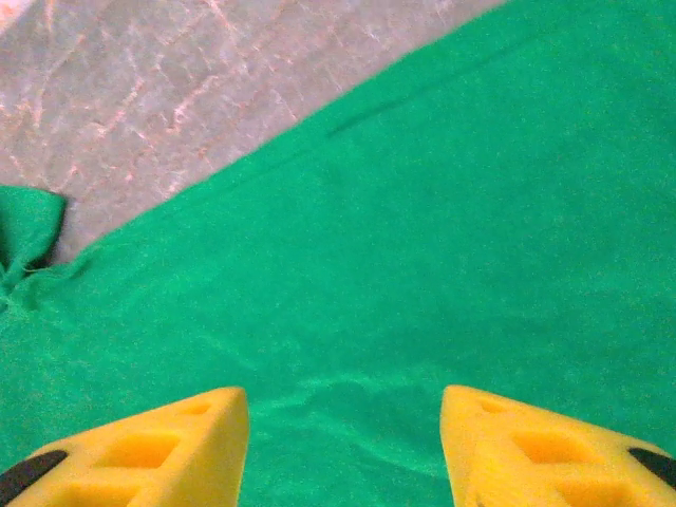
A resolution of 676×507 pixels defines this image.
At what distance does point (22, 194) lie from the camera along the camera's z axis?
292 mm

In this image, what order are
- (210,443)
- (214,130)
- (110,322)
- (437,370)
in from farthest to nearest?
(110,322) → (214,130) → (437,370) → (210,443)

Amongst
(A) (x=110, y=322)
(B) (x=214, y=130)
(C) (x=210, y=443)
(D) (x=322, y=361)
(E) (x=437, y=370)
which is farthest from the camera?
(A) (x=110, y=322)

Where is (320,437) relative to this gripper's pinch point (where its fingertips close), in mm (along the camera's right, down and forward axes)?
(-10, 51, 96)

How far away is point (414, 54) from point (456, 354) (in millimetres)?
128

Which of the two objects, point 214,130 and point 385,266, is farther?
point 214,130

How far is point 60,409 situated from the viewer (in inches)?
10.48

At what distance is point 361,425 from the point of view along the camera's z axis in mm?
182

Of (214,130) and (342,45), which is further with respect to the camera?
(214,130)

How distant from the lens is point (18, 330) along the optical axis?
0.948 feet

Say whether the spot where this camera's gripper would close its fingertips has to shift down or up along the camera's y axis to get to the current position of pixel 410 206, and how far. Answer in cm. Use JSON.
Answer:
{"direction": "up", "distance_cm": 5.4}

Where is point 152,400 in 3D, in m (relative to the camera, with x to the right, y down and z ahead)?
(-0.108, 0.086, 0.233)

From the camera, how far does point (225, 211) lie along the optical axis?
217mm

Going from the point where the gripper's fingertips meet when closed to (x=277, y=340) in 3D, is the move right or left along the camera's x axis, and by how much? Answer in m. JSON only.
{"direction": "left", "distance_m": 0.032}

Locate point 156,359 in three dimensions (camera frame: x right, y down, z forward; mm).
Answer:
(-105, 62, 233)

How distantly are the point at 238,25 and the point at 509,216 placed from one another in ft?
0.57

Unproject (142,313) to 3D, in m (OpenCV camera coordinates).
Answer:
(-0.117, 0.037, 0.240)

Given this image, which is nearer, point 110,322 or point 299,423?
point 299,423

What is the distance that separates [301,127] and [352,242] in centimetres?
6.2

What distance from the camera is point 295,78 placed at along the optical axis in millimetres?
205

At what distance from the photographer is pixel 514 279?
158mm

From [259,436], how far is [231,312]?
2.48 inches

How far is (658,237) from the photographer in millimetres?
140

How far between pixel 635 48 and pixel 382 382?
159mm

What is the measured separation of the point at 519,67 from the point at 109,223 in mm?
243

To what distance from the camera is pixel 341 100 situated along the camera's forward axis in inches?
7.54

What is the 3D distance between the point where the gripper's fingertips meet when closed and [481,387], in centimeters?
8.9
